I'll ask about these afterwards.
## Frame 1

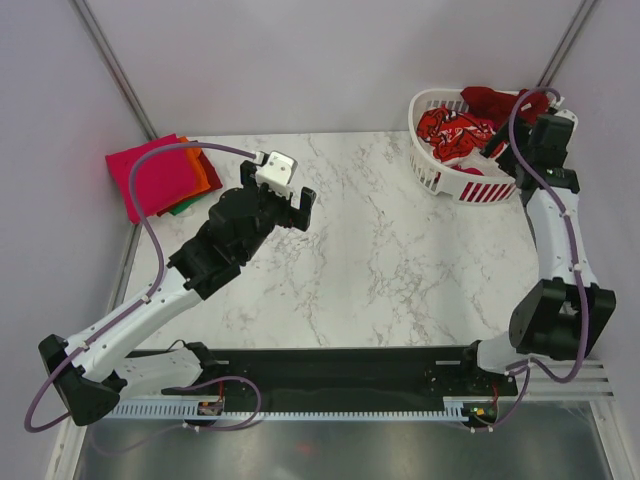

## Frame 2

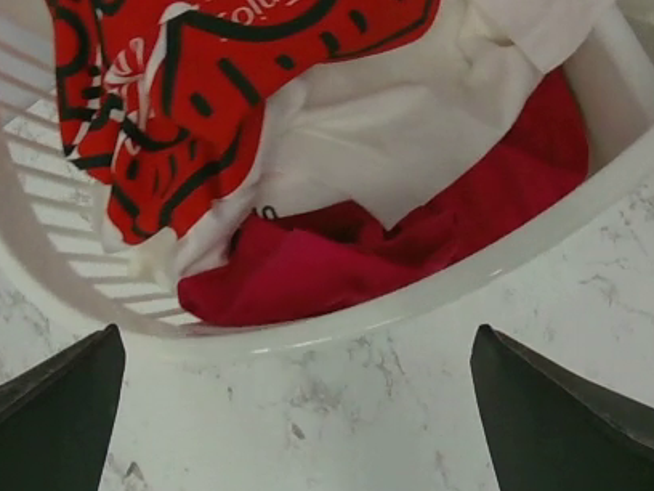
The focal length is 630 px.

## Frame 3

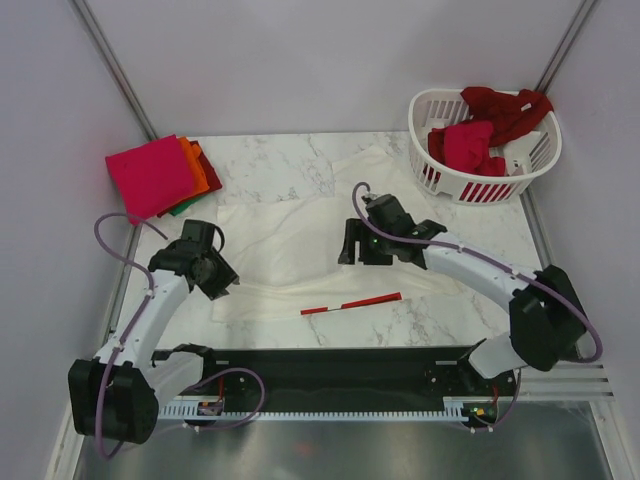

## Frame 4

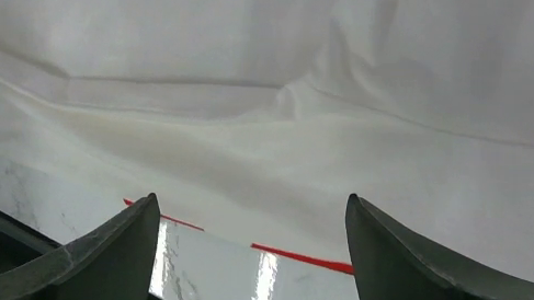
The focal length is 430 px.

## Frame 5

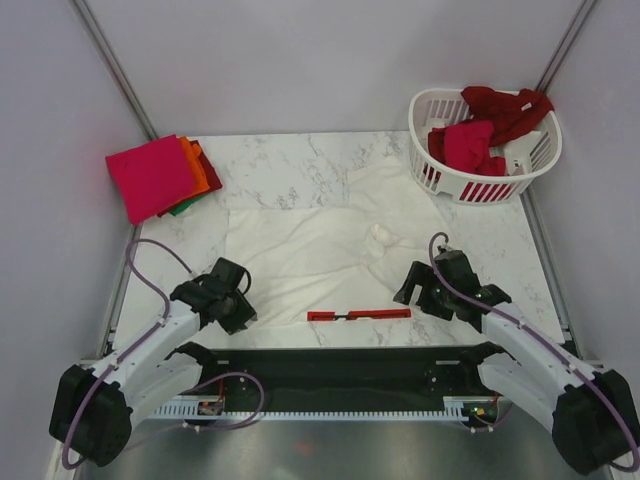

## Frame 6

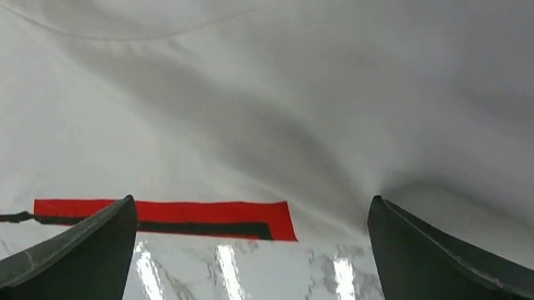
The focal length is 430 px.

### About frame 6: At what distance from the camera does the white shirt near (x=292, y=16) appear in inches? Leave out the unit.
5.6

